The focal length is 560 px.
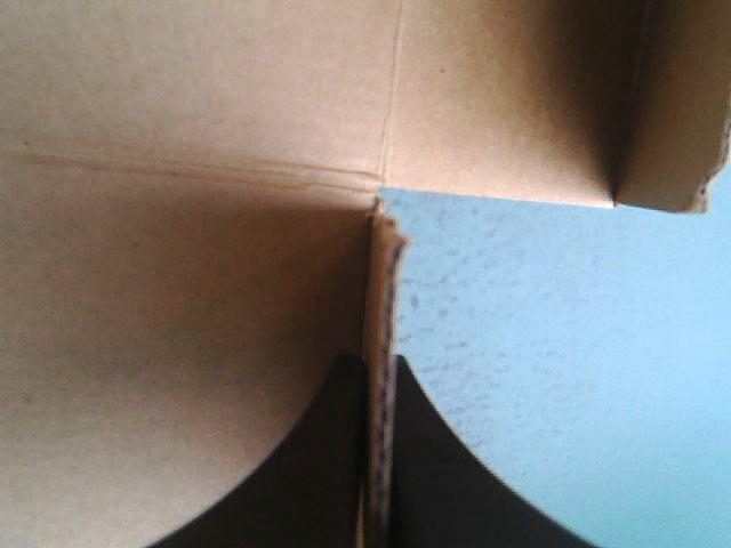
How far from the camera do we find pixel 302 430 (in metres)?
0.087

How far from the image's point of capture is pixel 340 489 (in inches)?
2.83

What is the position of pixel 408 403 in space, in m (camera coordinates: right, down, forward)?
(0.008, 0.027, 0.096)

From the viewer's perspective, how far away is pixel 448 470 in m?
0.077

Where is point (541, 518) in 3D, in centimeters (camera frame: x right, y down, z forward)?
(2.1, 3.1, 6.6)

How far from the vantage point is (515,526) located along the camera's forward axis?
63 millimetres

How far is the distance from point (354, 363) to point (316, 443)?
0.031m

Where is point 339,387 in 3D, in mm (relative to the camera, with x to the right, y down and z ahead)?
(-4, 25, 101)

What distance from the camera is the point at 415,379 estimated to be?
0.349 ft

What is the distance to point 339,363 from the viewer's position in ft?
0.370

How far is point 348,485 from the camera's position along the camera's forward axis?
0.073 meters

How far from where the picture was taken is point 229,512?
0.065 metres

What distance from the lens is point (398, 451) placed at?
82 millimetres
